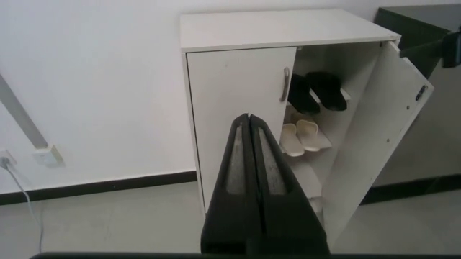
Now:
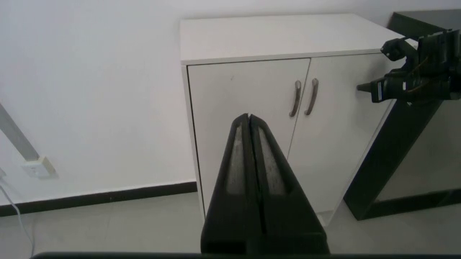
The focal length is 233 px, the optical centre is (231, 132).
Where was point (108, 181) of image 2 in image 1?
[112, 170]
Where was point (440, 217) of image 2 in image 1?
[429, 204]
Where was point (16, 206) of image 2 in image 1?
[26, 193]
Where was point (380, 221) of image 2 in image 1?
[372, 208]
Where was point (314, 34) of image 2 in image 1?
[302, 27]
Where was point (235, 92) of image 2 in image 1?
[230, 78]
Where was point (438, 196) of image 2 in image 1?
[427, 184]
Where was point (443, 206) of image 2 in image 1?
[432, 194]
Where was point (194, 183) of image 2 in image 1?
[194, 173]
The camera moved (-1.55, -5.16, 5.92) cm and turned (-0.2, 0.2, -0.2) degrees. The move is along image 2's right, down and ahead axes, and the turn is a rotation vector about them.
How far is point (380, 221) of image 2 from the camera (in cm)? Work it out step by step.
In image 1: (372, 208)
Lens distortion: small
Without the rotation = (372, 208) rotated by (0.2, -0.2, 0.2) degrees = (370, 207)
Parallax in y = 207 - 221 = -14 px
Pixels from centre = 207 - 132 = 75 px
Depth = (focal length * move down - pixels from centre * move ahead) / parallax = (233 * (-5.16) - 75 * 5.92) / (-14) = (-1202.28 - 444) / (-14) = -1646.28 / (-14) = 117.6 cm
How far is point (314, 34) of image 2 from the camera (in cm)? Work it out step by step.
In image 1: (302, 27)
Lens distortion: small
Without the rotation = (302, 27) rotated by (0.2, -0.2, 0.2) degrees = (302, 26)
Parallax in x = 302 - 314 = -12 px
Pixels from centre = 302 - 231 = 71 px
Depth = (focal length * move right - pixels from centre * move ahead) / parallax = (233 * (-1.55) - 71 * 5.92) / (-12) = (-361.15 - 420.32) / (-12) = -781.47 / (-12) = 65.1 cm
